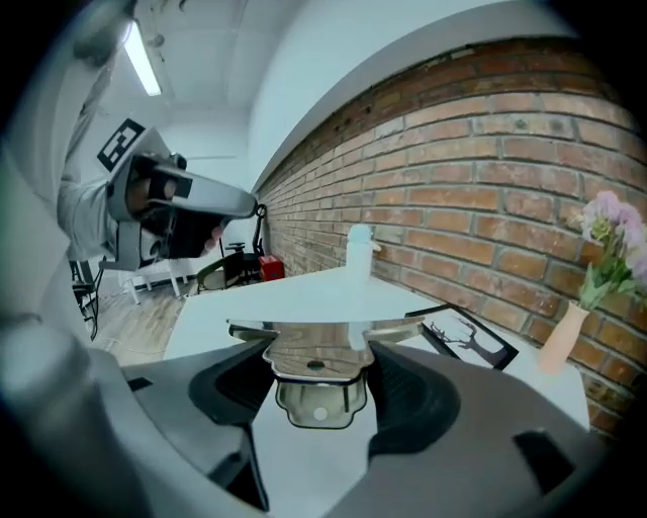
<question>camera to the point at (452, 158) distance pls
Report lengths in millimeters. Digits only.</question>
<answer>253</answer>
<question>Between the metal clip near (314, 350) and the point at (437, 324), how far is it, in millimeters? Digits only.</question>
<answer>304</answer>
<question>What's the range from the camera to the metal clip near (314, 350), in millimeters? Digits only.</question>
<answer>78</answer>
<question>Measure how far the point at (299, 122) and the point at (195, 160) are from each other. Report lengths in millimeters. Digits only.</question>
<answer>2524</answer>
<question>How much farther away does the point at (309, 136) sit than the point at (339, 367), in millimeters? Digits only.</question>
<answer>680</answer>
<question>Of the point at (437, 324) and the point at (299, 122), which lies nearer to the camera?</question>
<answer>point at (437, 324)</answer>
<question>farther from camera: the point at (368, 152) than the point at (195, 160)?</question>
<answer>nope</answer>
